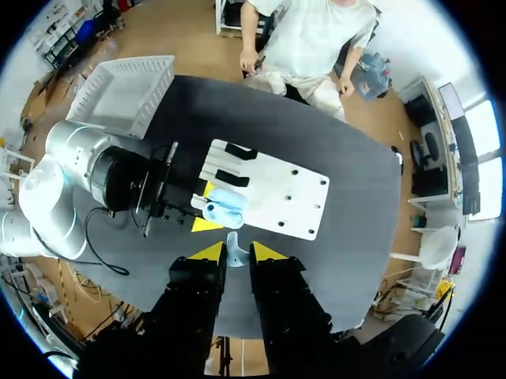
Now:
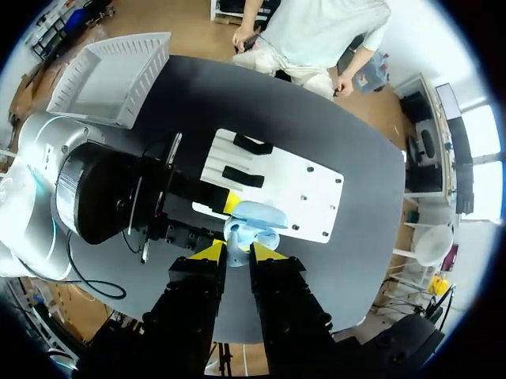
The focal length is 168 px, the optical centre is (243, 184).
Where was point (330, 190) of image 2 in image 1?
[314, 191]
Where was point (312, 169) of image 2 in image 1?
[296, 172]
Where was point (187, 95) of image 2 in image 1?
[189, 111]
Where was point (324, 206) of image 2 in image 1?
[309, 205]
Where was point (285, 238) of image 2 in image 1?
[269, 232]
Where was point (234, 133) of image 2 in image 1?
[226, 143]
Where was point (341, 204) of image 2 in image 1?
[327, 204]
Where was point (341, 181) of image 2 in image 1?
[326, 182]
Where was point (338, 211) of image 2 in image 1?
[324, 210]
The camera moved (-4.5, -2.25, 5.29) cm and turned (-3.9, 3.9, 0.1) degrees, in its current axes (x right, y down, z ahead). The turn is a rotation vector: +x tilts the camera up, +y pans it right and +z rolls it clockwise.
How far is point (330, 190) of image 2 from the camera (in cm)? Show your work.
Same point in image 1: (314, 191)
Lens distortion: too large to triangulate
Estimated depth ≈ 33.4 cm
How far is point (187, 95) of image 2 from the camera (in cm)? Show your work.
Same point in image 1: (189, 111)
Lens distortion: too large to triangulate
Estimated depth ≈ 30.4 cm
